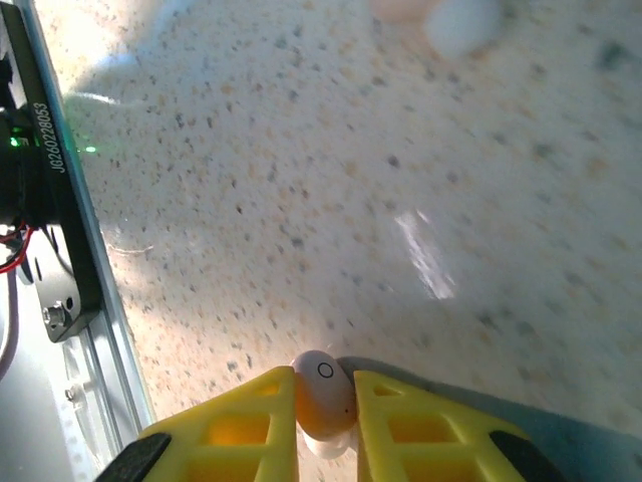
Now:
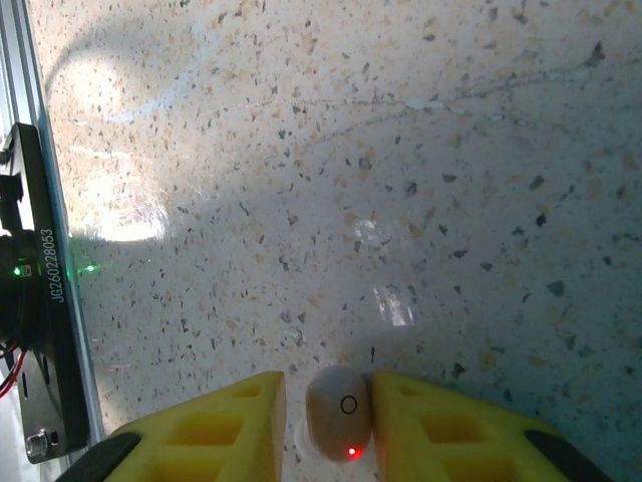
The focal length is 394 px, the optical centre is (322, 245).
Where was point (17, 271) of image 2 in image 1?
[14, 143]
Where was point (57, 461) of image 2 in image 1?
[77, 338]
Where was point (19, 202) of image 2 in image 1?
[10, 83]
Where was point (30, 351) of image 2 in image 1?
[38, 230]
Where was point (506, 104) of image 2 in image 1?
out of view
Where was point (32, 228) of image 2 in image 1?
[25, 103]
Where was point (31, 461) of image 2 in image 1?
[51, 337]
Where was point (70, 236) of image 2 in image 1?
[64, 101]
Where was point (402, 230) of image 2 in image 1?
out of view
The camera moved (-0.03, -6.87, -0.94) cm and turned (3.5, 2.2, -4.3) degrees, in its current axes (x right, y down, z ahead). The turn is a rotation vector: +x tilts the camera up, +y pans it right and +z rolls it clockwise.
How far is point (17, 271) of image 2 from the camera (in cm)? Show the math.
Match in image 1: (14, 143)
Lens distortion: small
Without the rotation = (14, 143) rotated by (-3.5, -2.2, 4.3) degrees = (2, 142)
Shift in y = 142 - 271 = -129 px
Pixels from centre = 142 - 245 = -103 px
Depth = (focal length * move down - pixels from centre * move ahead) / shift = (394 * (-6.87) - (-103) * (-0.94)) / (-129) = (-2706.78 - 96.82) / (-129) = -2803.6 / (-129) = 21.7 cm
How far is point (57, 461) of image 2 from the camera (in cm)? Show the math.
Match in image 1: (77, 338)
Lens distortion: small
Without the rotation = (77, 338) rotated by (-3.5, -2.2, 4.3) degrees = (44, 346)
Shift in y = 346 - 461 = -115 px
Pixels from centre = 346 - 245 = 101 px
Depth = (focal length * move down - pixels from centre * move ahead) / shift = (394 * (-6.87) - 101 * (-0.94)) / (-115) = (-2706.78 - (-94.94)) / (-115) = -2611.84 / (-115) = 22.7 cm
